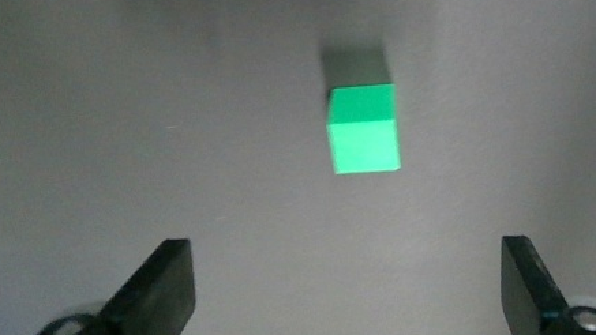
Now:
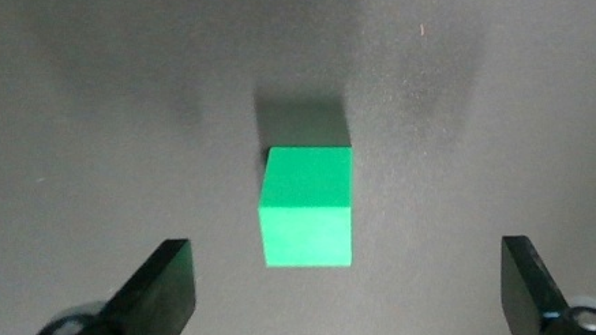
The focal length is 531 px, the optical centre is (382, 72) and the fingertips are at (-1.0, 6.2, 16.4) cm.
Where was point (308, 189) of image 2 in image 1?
[363, 110]
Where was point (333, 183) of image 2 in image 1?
[380, 106]
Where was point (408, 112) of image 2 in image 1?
[431, 53]
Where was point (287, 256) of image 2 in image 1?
[350, 164]
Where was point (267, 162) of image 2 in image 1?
[332, 98]
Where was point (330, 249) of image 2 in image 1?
[382, 157]
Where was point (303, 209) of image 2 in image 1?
[360, 123]
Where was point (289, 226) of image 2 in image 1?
[351, 138]
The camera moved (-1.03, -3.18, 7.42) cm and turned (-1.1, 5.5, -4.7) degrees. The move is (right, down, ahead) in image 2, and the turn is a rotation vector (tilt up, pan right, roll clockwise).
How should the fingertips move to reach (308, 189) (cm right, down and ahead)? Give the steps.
Match in image 1: (363, 110)
Lens distortion: small
Without the rotation = (363, 110) rotated by (1.1, -5.5, 4.7) degrees = (309, 96)
Shift in y = 96 - 189 = -93 px
Pixels from centre = 96 - 72 = 24 px
Depth = (focal length * move down - pixels from centre * move ahead) / shift = (531 * (-3.18) - 24 * 7.42) / (-93) = (-1688.58 - 178.08) / (-93) = -1866.66 / (-93) = 20.1 cm
Right of the camera = (x - centre x) * depth / focal length = (308 - 382) * 20.1 / 531 = -2.8 cm
Down from the camera = (y - centre y) * depth / focal length = (189 - 72) * 20.1 / 531 = 4.4 cm
Offset = (right, down, depth) - fingertips = (-2.8, 4.4, 20.1) - (-1.0, 6.2, 16.4) = (-1.8, -1.8, 3.7) cm
Between the fingers? no
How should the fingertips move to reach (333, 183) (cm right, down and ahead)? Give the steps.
Match in image 1: (380, 106)
Lens distortion: small
Without the rotation = (380, 106) rotated by (1.1, -5.5, 4.7) degrees = (327, 94)
Shift in y = 94 - 183 = -89 px
Pixels from centre = 94 - 72 = 22 px
Depth = (focal length * move down - pixels from centre * move ahead) / shift = (531 * (-3.18) - 22 * 7.42) / (-89) = (-1688.58 - 163.24) / (-89) = -1851.82 / (-89) = 20.8 cm
Right of the camera = (x - centre x) * depth / focal length = (333 - 382) * 20.8 / 531 = -1.9 cm
Down from the camera = (y - centre y) * depth / focal length = (183 - 72) * 20.8 / 531 = 4.3 cm
Offset = (right, down, depth) - fingertips = (-1.9, 4.3, 20.8) - (-1.0, 6.2, 16.4) = (-0.9, -1.9, 4.4) cm
Between the fingers? no
